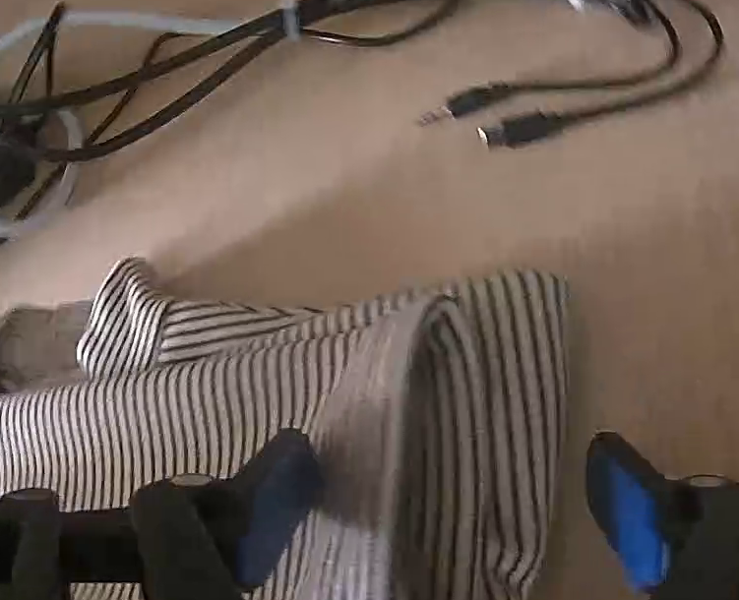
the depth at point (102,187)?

About 276 mm.

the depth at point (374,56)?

About 242 mm.

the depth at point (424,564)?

About 127 mm.

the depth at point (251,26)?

About 278 mm.

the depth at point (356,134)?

About 222 mm.

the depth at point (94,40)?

About 323 mm.

